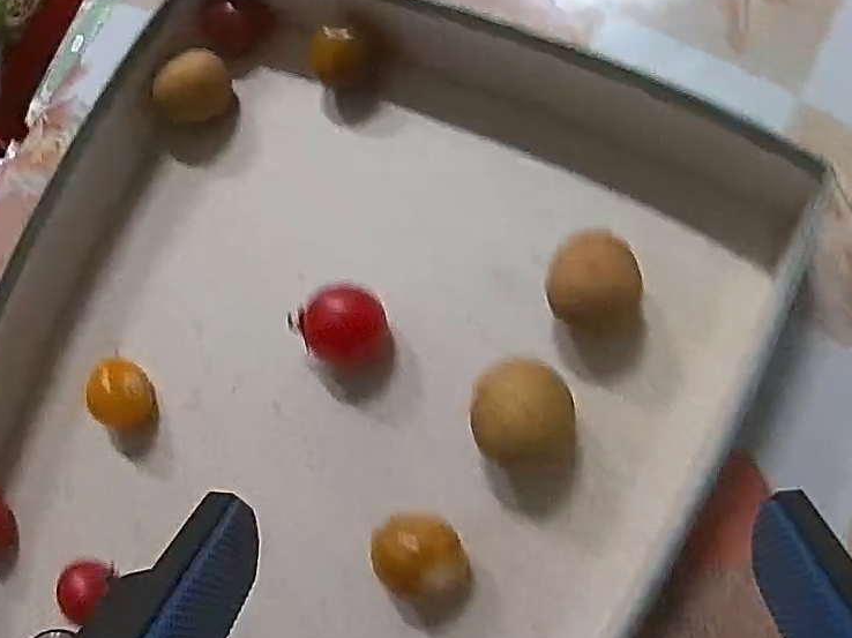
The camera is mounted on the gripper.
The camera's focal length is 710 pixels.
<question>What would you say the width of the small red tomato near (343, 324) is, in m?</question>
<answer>roughly 0.023 m</answer>
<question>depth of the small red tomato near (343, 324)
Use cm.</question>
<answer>Around 17.9 cm.</answer>
